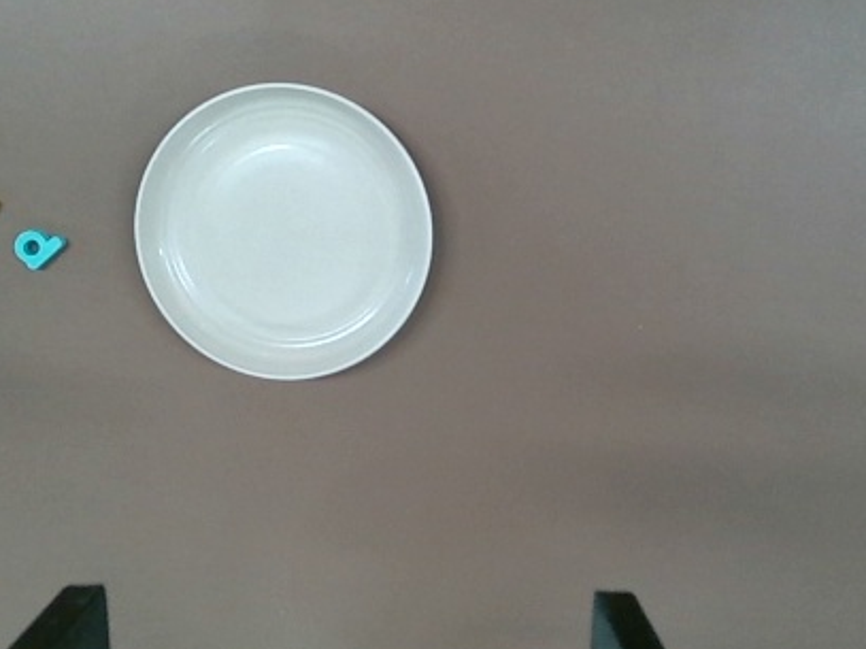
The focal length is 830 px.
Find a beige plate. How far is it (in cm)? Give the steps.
Location: (284, 230)
Endpoints: (135, 231), (433, 231)
Size in the image = 433 − 135 = 298 px
Real size ≈ 19.9 cm
Distance from the camera = focal length × real size ÷ size in the image = 830 × 19.9 ÷ 298 = 55.4 cm
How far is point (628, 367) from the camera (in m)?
0.588
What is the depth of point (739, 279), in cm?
57.2
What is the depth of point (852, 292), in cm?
57.2
